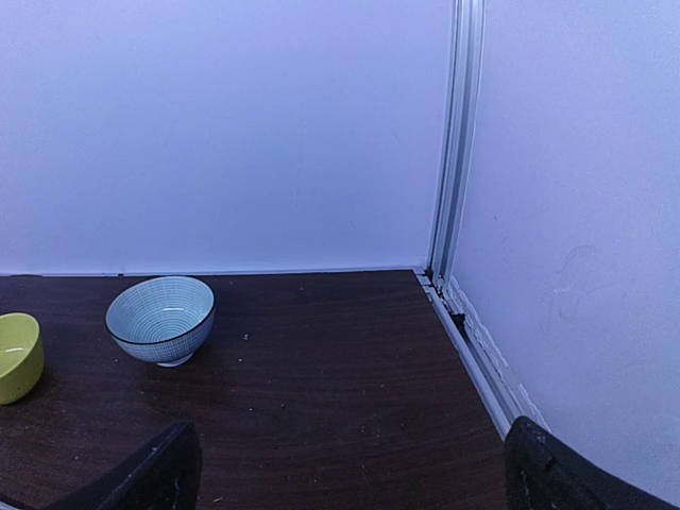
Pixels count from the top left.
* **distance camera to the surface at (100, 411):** 251 millimeters
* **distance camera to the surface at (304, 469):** 233 millimeters
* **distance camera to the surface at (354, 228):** 501 millimeters
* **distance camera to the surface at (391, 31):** 388 millimeters
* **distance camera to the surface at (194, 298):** 344 millimeters
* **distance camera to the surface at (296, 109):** 421 millimeters
